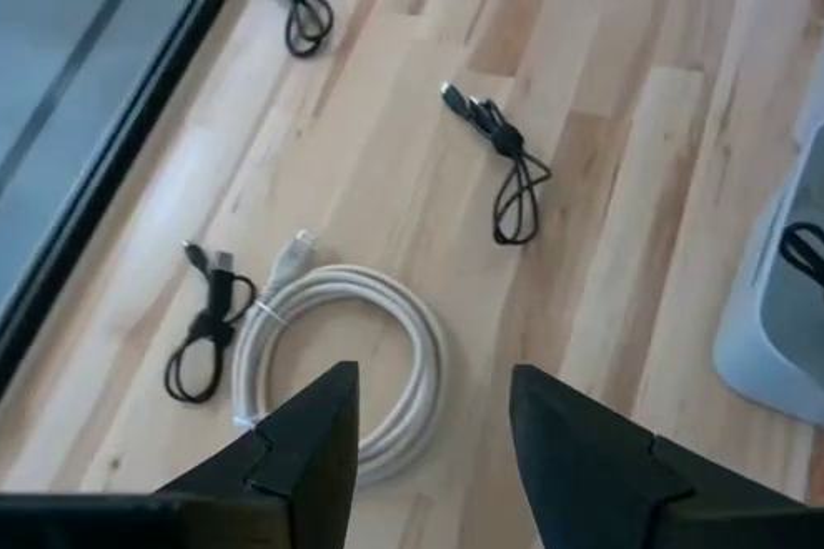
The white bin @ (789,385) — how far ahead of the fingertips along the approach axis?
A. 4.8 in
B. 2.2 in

A

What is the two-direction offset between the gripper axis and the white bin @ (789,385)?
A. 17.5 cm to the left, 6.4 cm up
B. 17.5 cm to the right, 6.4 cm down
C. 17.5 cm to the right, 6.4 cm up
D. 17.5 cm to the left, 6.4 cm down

B

